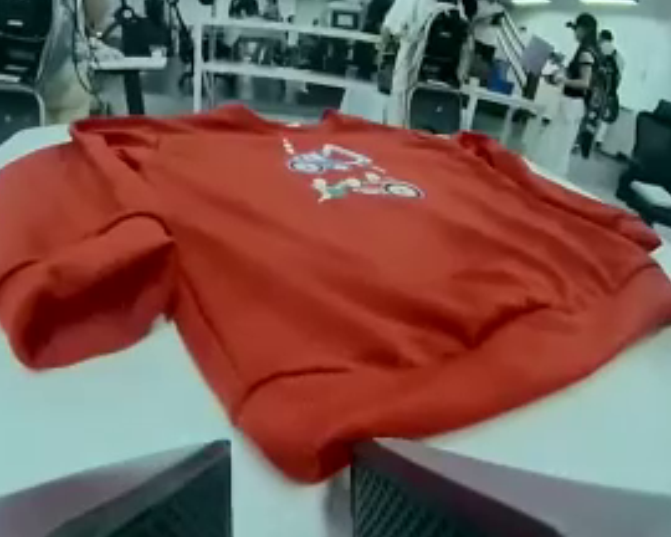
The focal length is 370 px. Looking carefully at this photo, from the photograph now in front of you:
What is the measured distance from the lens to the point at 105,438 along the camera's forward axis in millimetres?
109

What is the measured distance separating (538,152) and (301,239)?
3975mm

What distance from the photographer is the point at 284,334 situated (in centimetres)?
16.4

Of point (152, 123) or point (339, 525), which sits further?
point (152, 123)

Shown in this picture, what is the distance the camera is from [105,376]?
0.432 feet

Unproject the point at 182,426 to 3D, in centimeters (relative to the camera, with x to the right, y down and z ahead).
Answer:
(-5.6, 6.0, 12.7)

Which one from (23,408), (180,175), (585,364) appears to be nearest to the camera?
(23,408)

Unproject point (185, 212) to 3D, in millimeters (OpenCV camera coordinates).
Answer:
(-92, -35, 217)

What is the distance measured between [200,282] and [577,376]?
0.202 metres

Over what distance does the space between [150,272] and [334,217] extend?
0.129m

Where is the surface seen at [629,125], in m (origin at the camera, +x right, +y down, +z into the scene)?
(4.302, -2.018, 4.587)

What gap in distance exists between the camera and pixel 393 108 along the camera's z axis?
206.7 centimetres

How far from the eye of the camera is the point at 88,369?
0.132 m

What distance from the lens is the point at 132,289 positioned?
16.8 centimetres

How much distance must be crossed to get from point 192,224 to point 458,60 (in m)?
2.025

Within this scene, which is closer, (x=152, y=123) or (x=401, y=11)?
(x=152, y=123)

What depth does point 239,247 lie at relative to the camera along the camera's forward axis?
7.84 inches

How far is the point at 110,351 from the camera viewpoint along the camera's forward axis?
5.66 inches

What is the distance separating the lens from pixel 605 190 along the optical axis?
366.1cm

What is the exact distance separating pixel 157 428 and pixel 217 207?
0.498 ft

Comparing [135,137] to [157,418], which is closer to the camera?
[157,418]

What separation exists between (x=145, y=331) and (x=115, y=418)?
49 mm

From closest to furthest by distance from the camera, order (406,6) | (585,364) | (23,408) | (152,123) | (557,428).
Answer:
1. (23,408)
2. (557,428)
3. (585,364)
4. (152,123)
5. (406,6)
